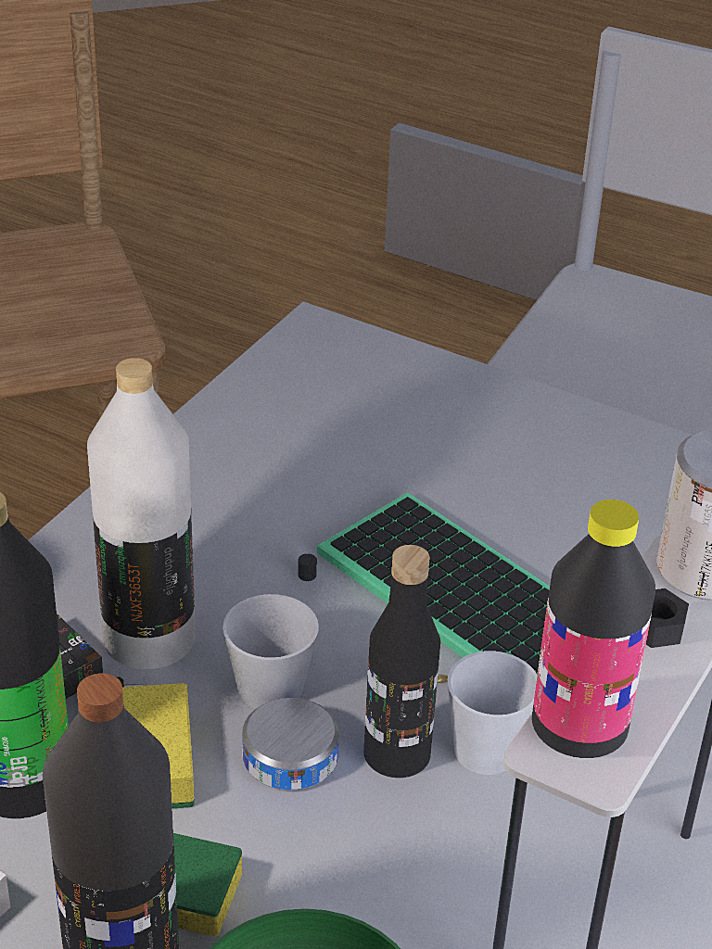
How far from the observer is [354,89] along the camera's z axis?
4.203 m

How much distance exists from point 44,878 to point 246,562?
0.425 meters

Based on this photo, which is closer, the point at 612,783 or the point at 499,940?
the point at 612,783

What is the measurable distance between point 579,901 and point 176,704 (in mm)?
386

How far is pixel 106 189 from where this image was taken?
12.342ft

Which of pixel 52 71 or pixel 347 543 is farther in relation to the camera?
pixel 52 71

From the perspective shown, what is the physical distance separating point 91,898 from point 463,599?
1.856 feet

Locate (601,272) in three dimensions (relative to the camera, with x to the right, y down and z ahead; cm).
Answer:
(38.6, -31.9, 266.8)

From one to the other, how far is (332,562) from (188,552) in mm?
213

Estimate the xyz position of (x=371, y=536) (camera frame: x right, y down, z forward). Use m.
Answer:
(0.016, 0.063, 1.721)

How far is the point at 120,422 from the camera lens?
1436mm

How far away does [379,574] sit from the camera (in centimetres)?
167.6

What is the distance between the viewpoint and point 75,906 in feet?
3.986

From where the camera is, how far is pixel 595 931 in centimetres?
120.8

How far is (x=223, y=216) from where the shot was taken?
3686mm

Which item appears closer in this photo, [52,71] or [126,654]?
[126,654]

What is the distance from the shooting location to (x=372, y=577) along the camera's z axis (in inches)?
65.96
